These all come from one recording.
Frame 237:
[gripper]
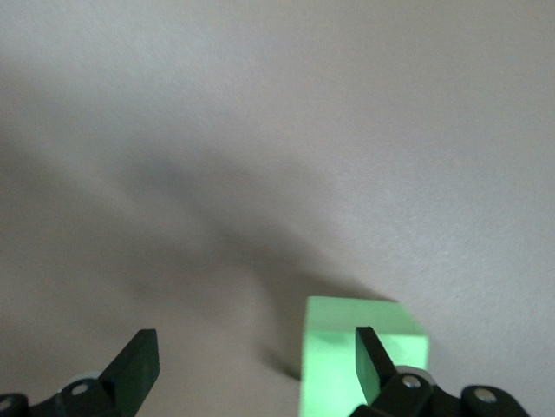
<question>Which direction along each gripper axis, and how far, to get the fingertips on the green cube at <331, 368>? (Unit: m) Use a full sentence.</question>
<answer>Travel 0.036 m to the right, 0.017 m down and 0.004 m back.</answer>
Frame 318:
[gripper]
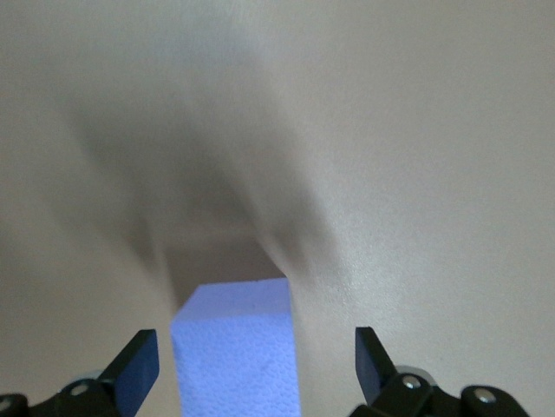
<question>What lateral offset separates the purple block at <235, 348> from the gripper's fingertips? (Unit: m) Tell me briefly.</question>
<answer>I'd say 0.010 m to the left.</answer>
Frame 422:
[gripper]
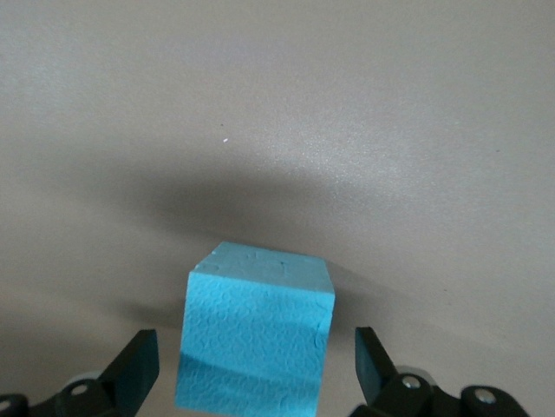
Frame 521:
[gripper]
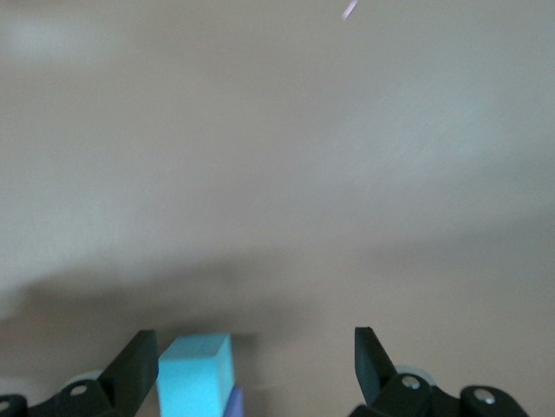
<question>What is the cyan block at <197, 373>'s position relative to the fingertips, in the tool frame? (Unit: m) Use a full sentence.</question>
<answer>That's 0.064 m to the left, 0.107 m down and 0.133 m forward.</answer>
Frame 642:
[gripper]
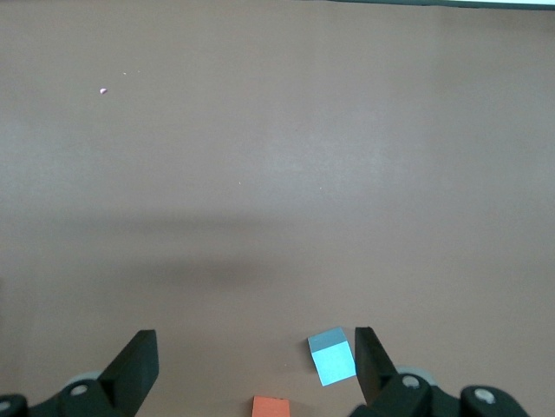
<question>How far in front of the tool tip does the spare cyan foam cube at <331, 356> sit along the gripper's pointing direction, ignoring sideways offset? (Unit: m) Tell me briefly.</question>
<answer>0.343 m from the fingertips.</answer>
